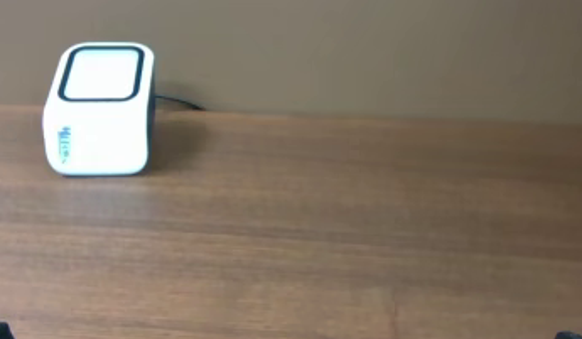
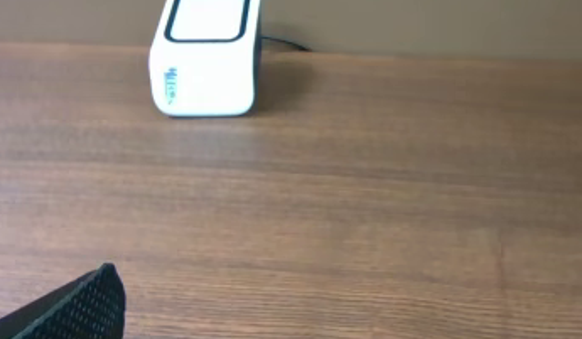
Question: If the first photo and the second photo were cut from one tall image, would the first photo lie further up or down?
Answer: up

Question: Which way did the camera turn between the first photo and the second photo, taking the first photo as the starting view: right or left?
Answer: left

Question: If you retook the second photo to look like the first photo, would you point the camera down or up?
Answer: up

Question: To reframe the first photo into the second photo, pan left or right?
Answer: left

